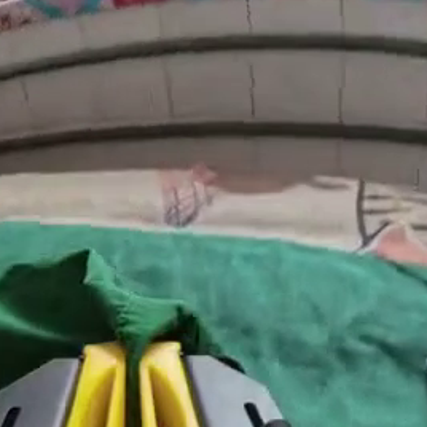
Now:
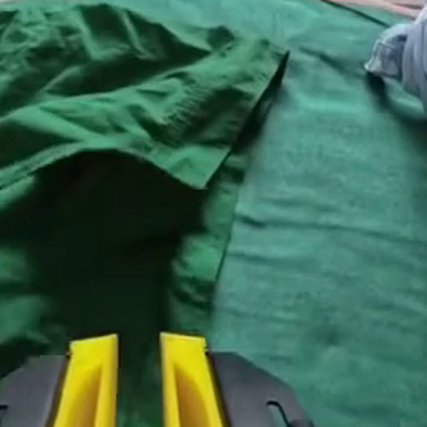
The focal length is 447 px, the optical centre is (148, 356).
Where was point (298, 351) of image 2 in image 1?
out of view
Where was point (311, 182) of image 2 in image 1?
out of view
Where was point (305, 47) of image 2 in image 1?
[364, 332]
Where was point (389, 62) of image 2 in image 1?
out of view
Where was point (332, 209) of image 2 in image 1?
out of view
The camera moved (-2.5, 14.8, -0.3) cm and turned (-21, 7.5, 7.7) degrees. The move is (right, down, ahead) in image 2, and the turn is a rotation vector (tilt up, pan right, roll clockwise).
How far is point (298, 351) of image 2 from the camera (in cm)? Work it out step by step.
Same point in image 1: out of view, so can't triangulate
Depth: about 31.9 cm
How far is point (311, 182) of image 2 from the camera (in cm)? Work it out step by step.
Same point in image 1: out of view, so can't triangulate
Depth: about 37.2 cm
